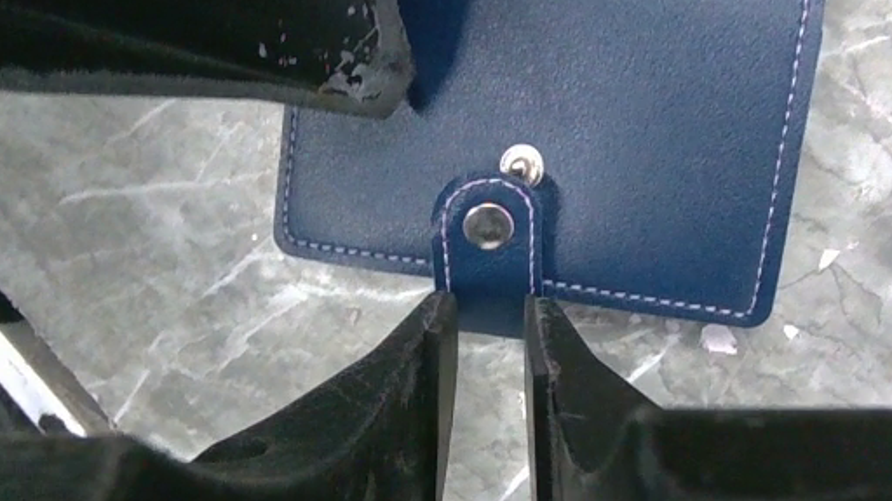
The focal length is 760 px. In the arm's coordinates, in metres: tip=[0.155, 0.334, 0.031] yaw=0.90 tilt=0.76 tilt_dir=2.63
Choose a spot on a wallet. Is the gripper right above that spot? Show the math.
Wallet: pixel (615, 40)
Spot straight below the gripper: (497, 304)
Offset right in the picture ≈ 0.024 m
Offset up in the picture ≈ 0.053 m
Picture right, in the arm's axes = (cos(yaw), sin(yaw)) = (cos(0.90), sin(0.90)) = (0.622, 0.783)
Picture up, in the arm's axes = (-sin(yaw), cos(yaw)) = (-0.783, 0.622)
Move = offset right * picture right + offset up * picture up = 0.024 * (0.622, 0.783) + 0.053 * (-0.783, 0.622) = (-0.027, 0.052) m
Target = tip + move = (0.155, 0.334) + (-0.027, 0.052) = (0.128, 0.386) m
Length of the move = sqrt((-0.027)^2 + 0.052^2) = 0.059 m
Lined up (within 0.02 m)? 0.059 >= 0.02, so no
